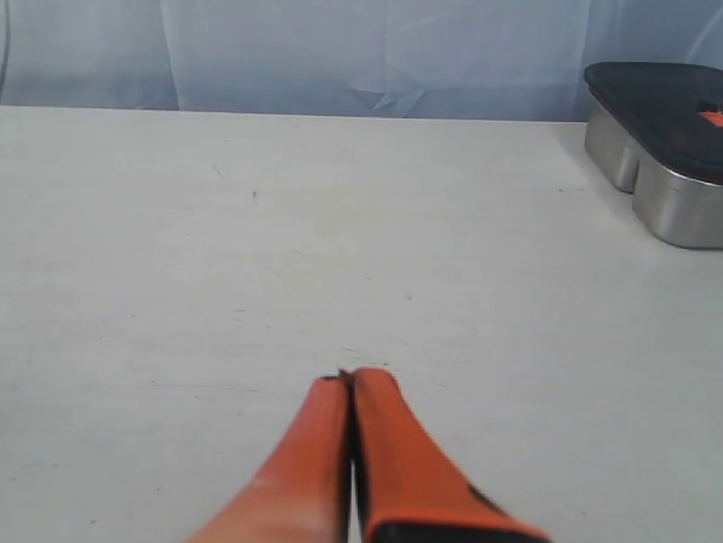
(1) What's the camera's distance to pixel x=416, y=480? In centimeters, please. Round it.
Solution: 8
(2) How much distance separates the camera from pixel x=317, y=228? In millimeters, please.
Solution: 487
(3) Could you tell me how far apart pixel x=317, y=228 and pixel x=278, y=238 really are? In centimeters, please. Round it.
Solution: 3
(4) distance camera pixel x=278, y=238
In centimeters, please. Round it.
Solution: 47
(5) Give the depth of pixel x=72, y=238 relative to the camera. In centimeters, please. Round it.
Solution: 46
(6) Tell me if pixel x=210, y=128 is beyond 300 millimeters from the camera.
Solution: yes
